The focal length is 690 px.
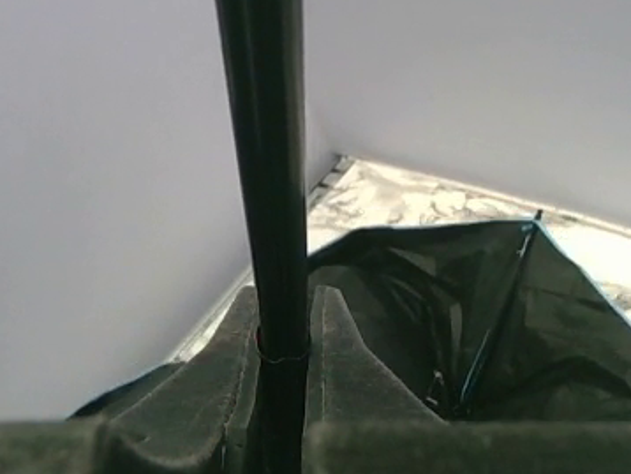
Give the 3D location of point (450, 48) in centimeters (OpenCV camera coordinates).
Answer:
(13.6, -19.1, 69.1)

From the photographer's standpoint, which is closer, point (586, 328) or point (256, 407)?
point (256, 407)

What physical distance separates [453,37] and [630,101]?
0.178 metres

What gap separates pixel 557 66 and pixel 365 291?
12.04 inches

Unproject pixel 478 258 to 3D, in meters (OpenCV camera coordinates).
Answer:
(0.105, 0.013, 0.444)

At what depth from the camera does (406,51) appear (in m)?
0.737

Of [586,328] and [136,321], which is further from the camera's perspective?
[136,321]

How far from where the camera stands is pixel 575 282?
0.406 m

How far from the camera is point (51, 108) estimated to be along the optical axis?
2.256ft

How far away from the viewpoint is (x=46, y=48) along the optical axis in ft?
2.188

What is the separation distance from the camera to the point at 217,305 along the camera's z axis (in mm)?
886

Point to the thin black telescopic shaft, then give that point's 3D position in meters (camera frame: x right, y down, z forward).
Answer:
(252,51), at (-0.006, -0.018, 0.065)

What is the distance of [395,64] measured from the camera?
0.764m

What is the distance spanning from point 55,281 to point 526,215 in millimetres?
520

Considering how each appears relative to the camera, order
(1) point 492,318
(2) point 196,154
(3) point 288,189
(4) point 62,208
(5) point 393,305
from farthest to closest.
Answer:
1. (2) point 196,154
2. (4) point 62,208
3. (5) point 393,305
4. (1) point 492,318
5. (3) point 288,189

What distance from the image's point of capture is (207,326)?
2.823ft

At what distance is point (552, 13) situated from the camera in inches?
22.81

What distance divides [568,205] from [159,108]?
0.467m
